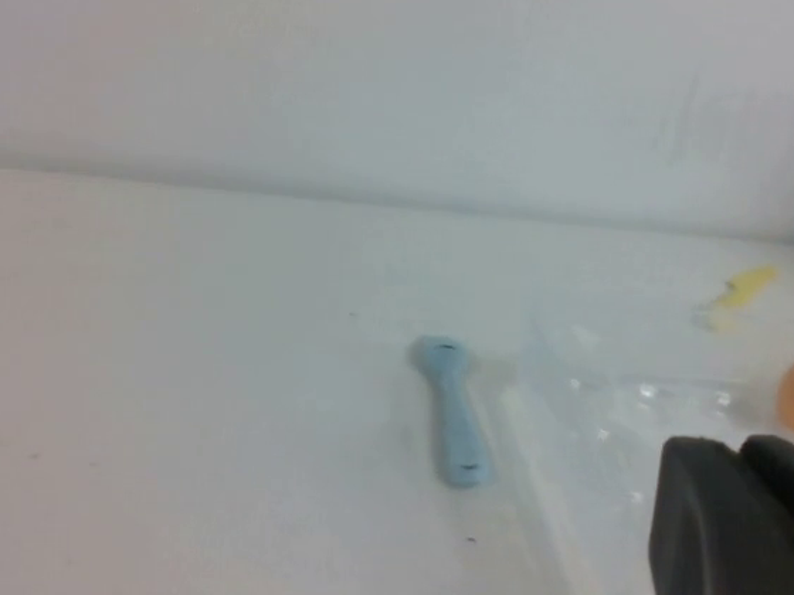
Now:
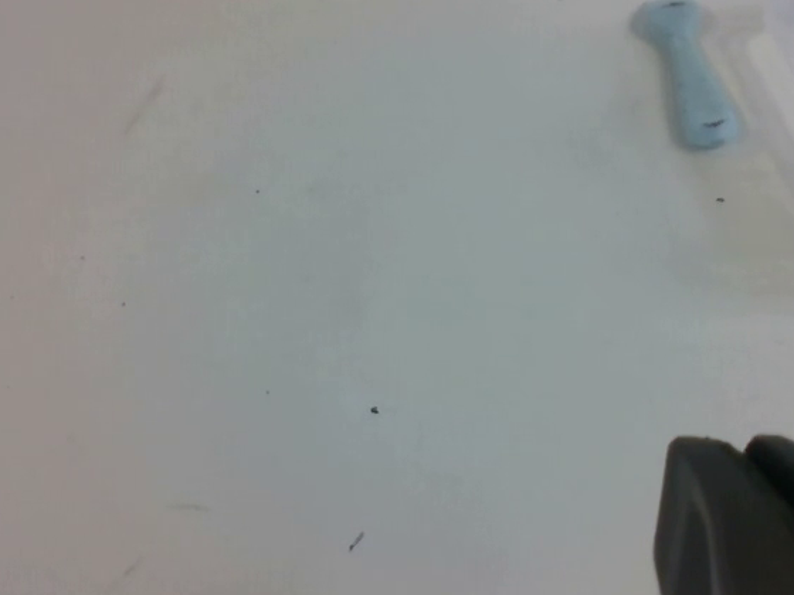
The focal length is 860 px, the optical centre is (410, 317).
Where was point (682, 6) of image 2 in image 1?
[452, 349]
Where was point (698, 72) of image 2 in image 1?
[461, 413]
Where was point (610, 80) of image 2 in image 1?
[387, 404]
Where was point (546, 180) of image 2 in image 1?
[320, 496]
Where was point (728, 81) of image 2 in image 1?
[485, 425]
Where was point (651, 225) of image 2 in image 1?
[409, 558]
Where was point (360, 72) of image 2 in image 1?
[157, 354]
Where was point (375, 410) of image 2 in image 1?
out of view
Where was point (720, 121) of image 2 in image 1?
[476, 465]
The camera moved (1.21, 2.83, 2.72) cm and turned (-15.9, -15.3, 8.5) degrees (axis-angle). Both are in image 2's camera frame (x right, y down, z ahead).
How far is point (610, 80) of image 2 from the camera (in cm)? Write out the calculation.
Same point in image 1: (387, 404)
Lens distortion: small
Corrected for the turn = (387, 404) rotated by (15.9, 15.3, -8.5) degrees = (618, 147)
Shift in y = 147 − 80 = 67 px
Pixels from centre = 147 − 317 = -170 px
Depth = (focal length × move down − pixels from centre × move ahead) / shift = (860 × 2.83 − (-170) × 2.72) / 67 = (2433.8 − (-462.4)) / 67 = 2896.2 / 67 = 43.2 cm
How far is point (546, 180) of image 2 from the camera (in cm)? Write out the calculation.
Same point in image 1: (320, 496)
Lens distortion: small
Corrected for the turn = (320, 496) rotated by (15.9, 15.3, -8.5) degrees = (561, 249)
Shift in y = 249 − 180 = 69 px
Pixels from centre = 249 − 317 = -68 px
Depth = (focal length × move down − pixels from centre × move ahead) / shift = (860 × 2.83 − (-68) × 2.72) / 69 = (2433.8 − (-184.96)) / 69 = 2618.76 / 69 = 38.0 cm
